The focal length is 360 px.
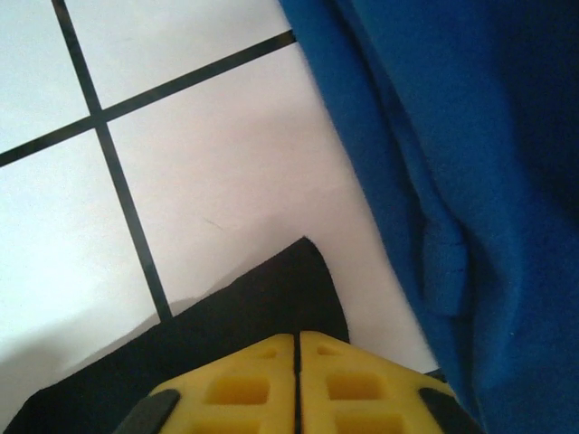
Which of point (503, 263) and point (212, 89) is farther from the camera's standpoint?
point (212, 89)

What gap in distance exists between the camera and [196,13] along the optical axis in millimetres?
102

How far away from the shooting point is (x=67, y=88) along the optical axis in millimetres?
105

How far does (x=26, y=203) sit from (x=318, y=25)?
98 millimetres

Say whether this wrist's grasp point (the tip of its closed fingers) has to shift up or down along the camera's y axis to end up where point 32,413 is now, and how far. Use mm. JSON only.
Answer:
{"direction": "down", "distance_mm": 21}

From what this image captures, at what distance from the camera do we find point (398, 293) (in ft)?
0.309

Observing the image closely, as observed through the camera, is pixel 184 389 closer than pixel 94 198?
Yes

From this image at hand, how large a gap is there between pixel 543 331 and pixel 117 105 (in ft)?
0.395

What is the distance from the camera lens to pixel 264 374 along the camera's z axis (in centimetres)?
6.9

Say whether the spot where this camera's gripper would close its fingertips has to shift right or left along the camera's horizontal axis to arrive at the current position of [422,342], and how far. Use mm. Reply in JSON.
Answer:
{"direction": "right", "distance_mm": 33}

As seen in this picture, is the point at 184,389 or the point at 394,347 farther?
the point at 394,347

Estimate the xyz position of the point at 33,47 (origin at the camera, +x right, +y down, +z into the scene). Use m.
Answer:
(-0.077, -0.052, 0.106)

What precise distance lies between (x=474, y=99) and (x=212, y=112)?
6.6cm

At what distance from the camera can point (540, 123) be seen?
68 mm

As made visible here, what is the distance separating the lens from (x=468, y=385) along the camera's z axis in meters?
0.085

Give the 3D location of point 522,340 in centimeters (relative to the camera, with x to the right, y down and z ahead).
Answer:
(4.8, 2.5, 7.3)

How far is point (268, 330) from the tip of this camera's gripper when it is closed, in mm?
9

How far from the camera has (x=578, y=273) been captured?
0.227ft

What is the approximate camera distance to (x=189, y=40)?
0.102m

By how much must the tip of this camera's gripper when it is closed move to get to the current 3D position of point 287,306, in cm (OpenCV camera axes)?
(-0.3, -1.2, 0.1)

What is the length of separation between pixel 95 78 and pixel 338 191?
79mm

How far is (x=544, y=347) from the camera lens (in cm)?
7.2

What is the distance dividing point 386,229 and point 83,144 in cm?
8.9

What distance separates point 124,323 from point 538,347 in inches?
4.03

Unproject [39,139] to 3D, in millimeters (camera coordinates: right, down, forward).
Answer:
(-75, -24, 106)
